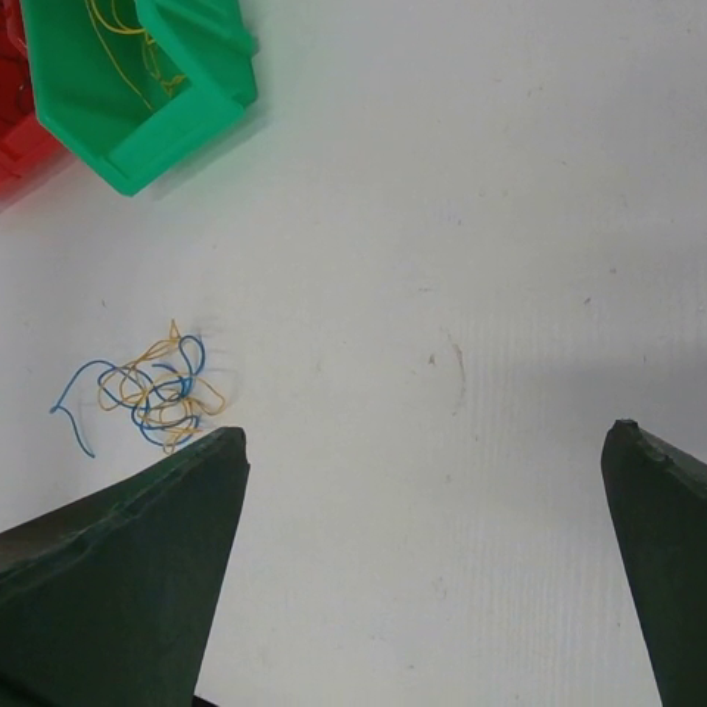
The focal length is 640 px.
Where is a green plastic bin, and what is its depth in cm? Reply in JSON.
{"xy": [161, 40], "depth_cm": 34.2}
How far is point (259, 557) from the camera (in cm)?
39.6
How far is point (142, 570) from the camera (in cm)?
9.4
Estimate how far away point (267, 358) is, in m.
0.391
